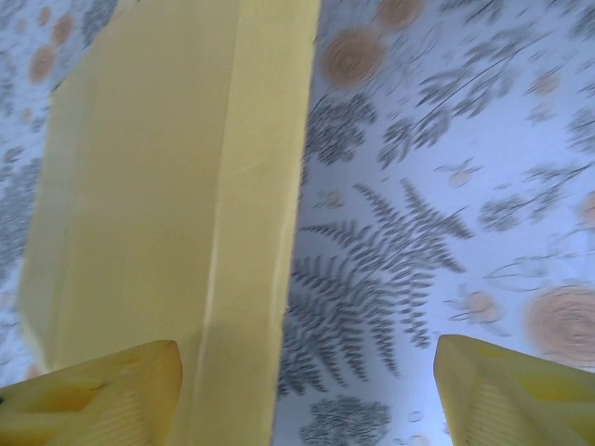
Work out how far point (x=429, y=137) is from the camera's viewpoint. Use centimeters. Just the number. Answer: 20.8
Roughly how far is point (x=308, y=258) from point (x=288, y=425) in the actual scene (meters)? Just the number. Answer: 0.102
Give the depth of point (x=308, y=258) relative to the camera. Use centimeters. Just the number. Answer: 22.7
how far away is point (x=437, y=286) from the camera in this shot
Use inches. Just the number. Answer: 7.7
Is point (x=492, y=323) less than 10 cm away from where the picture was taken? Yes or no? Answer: No
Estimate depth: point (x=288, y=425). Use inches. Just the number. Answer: 8.6
